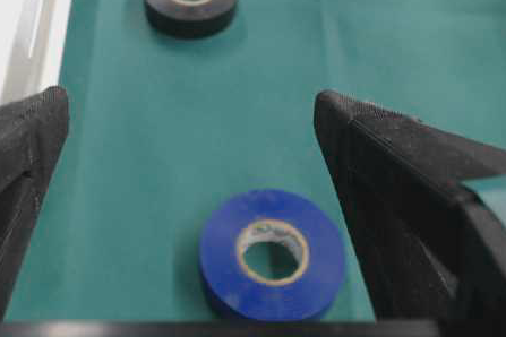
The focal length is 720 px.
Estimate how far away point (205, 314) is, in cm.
36.5
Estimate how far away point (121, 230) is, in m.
0.395
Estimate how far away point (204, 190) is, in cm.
41.3
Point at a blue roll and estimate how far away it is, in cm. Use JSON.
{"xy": [282, 218], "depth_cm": 38.2}
